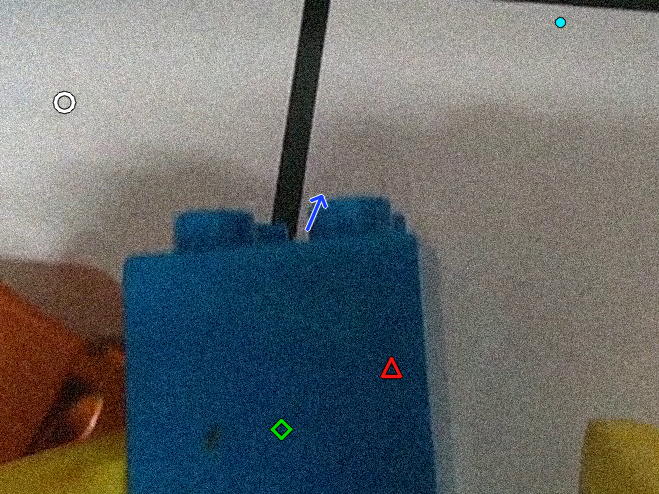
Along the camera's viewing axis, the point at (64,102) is 122 mm out.
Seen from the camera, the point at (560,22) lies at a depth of 108 mm.
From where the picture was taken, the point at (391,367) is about 79 mm away.
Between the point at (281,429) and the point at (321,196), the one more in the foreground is the point at (281,429).
